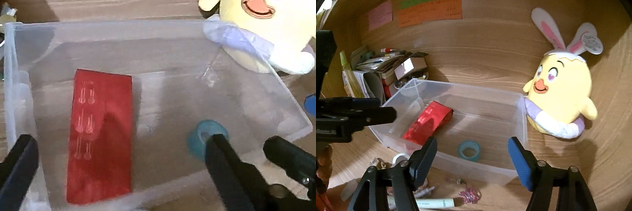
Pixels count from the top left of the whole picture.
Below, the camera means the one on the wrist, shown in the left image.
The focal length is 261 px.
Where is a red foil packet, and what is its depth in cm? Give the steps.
Location: (101, 135)
Edge pixels: (69, 136), (132, 140)
Size in pixels = √((132 - 69)² + (140 - 136)²) = 63 px
Real size ≈ 5.5 cm
Distance from the camera = focal length · real size / size in pixels = 261 · 5.5 / 63 = 22.8 cm
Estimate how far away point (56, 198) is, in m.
0.19
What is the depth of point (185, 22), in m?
0.27
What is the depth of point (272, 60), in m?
0.27
